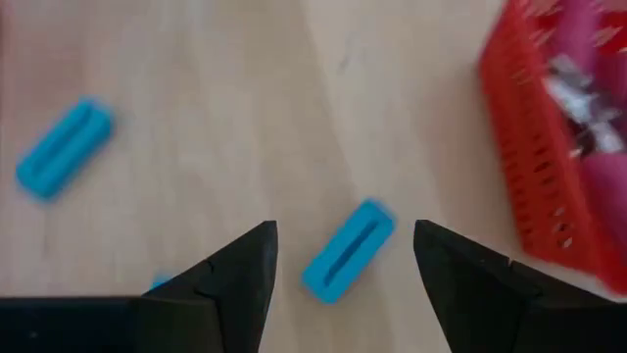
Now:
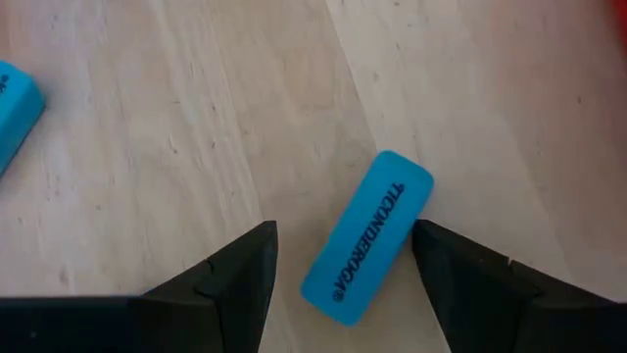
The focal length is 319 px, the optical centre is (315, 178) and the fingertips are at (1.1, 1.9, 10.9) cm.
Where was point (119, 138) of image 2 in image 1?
[168, 163]
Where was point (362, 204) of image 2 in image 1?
[347, 229]
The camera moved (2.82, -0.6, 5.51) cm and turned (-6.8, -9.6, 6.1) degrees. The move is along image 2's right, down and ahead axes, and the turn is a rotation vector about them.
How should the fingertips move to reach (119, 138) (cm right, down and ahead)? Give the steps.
Match in image 1: (168, 163)
Lens distortion: small
Without the rotation = (168, 163) rotated by (6.8, 9.6, -6.1) degrees = (225, 139)
Parallax in x = 225 − 119 = 106 px
Pixels from centre = 225 − 315 = -90 px
Depth = (focal length × move right − pixels from centre × move ahead) / parallax = (319 × 2.82 − (-90) × 5.51) / 106 = (899.58 − (-495.9)) / 106 = 1395.48 / 106 = 13.2 cm
Right of the camera = (x − centre x) × depth / focal length = (119 − 315) × 13.2 / 319 = -8.1 cm
Down from the camera = (y − centre y) × depth / focal length = (138 − 178) × 13.2 / 319 = -1.7 cm
From the fingertips = (right, down, depth) − fingertips = (-8.1, -1.7, 13.2) − (1.1, 1.9, 10.9) = (-9.2, -3.6, 2.3) cm
Would closing now pinch that exact spot? no
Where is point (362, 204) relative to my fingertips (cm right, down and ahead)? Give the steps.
Match in image 1: (347, 229)
Lens distortion: small
Without the rotation = (347, 229) rotated by (6.8, 9.6, -6.1) degrees = (405, 185)
Parallax in x = 405 − 362 = 43 px
Pixels from centre = 405 − 315 = 90 px
Depth = (focal length × move right − pixels from centre × move ahead) / parallax = (319 × 2.82 − 90 × 5.51) / 43 = (899.58 − 495.9) / 43 = 403.68 / 43 = 9.4 cm
Right of the camera = (x − centre x) × depth / focal length = (362 − 315) × 9.4 / 319 = 1.4 cm
Down from the camera = (y − centre y) × depth / focal length = (204 − 178) × 9.4 / 319 = 0.8 cm
From the fingertips = (right, down, depth) − fingertips = (1.4, 0.8, 9.4) − (1.1, 1.9, 10.9) = (0.3, -1.1, -1.5) cm
Would closing now pinch that exact spot? maybe
